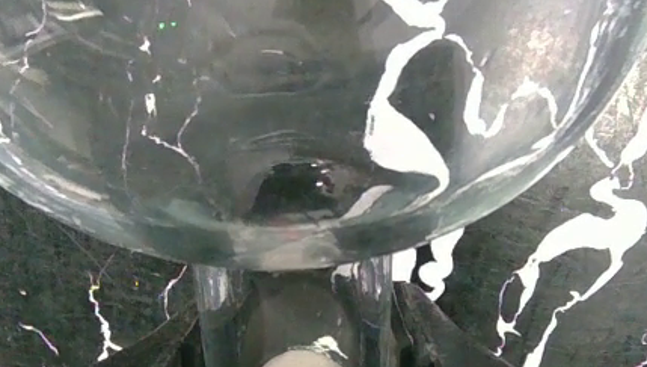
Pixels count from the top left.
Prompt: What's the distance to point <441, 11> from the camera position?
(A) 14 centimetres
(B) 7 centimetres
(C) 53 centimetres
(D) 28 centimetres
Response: B

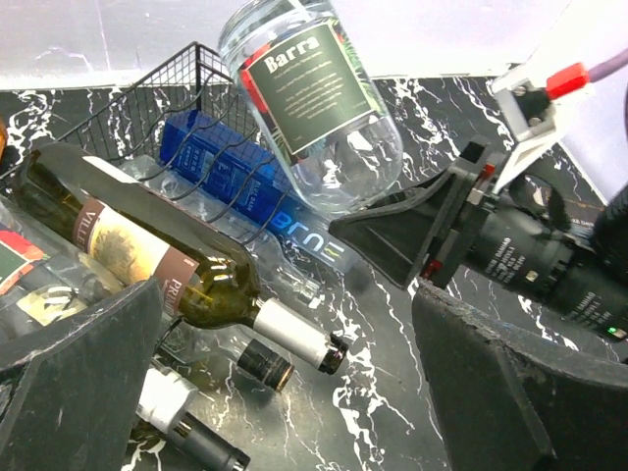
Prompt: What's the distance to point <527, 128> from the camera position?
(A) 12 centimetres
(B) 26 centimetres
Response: B

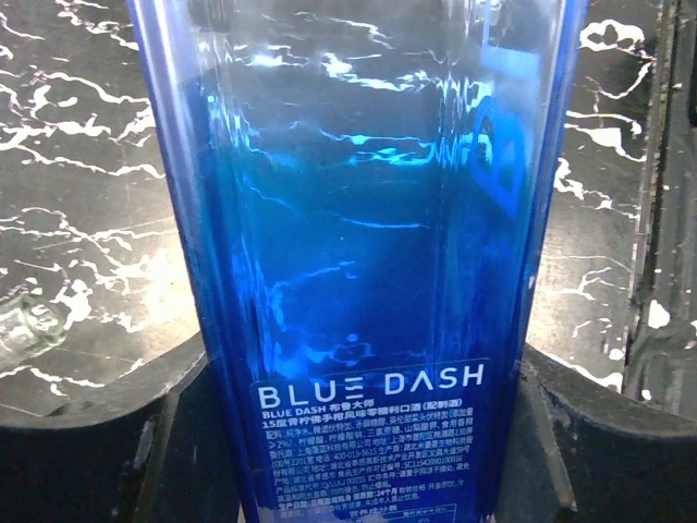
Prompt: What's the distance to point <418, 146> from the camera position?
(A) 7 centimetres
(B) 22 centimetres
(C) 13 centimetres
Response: A

